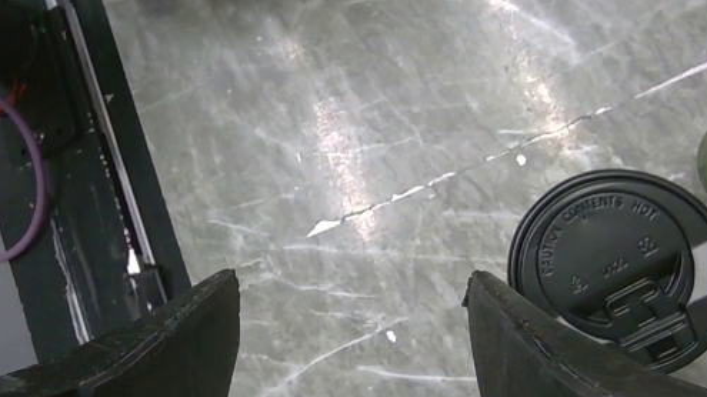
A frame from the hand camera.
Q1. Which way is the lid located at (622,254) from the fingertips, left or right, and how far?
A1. right by 10.6cm

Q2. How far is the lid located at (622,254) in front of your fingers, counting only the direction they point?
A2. 5.3cm

